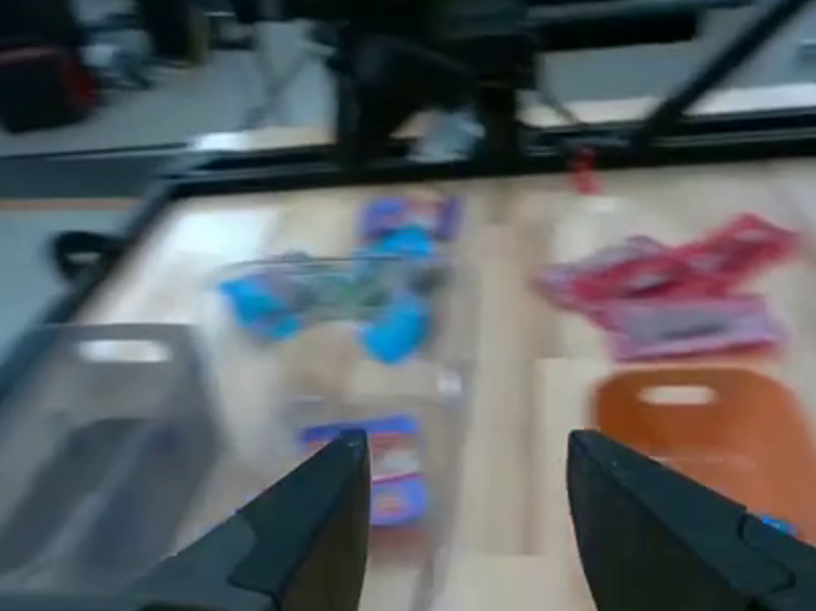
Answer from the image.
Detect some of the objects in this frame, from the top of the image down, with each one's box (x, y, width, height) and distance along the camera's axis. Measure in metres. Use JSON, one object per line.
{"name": "red and blue packet", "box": [360, 196, 100, 46], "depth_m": 0.635}
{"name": "pink snack bag", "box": [676, 214, 122, 79], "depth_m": 0.525}
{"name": "blue object", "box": [366, 226, 69, 33], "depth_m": 0.594}
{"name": "pink snack bag", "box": [533, 236, 134, 76], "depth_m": 0.512}
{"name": "blue object", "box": [220, 277, 81, 63], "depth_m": 0.530}
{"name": "pink snack bag", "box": [598, 295, 185, 65], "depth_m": 0.460}
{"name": "blue object", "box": [360, 295, 69, 70], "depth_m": 0.493}
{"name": "red and blue packet", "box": [299, 413, 128, 114], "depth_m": 0.375}

